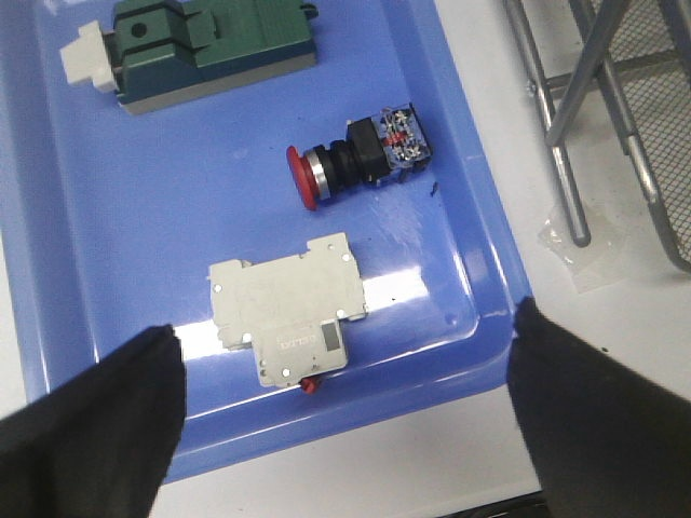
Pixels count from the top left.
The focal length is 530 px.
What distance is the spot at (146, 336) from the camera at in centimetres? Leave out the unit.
10.5

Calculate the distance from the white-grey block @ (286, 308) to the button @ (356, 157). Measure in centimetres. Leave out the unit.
9.1

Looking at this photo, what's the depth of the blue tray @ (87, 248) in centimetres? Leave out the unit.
31.5

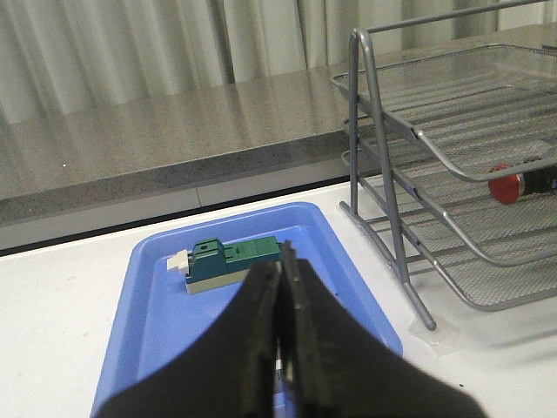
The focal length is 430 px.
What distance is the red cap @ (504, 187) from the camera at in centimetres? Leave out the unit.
39.8

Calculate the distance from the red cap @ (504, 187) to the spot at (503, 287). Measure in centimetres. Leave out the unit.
10.1

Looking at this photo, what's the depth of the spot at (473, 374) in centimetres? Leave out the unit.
36.3

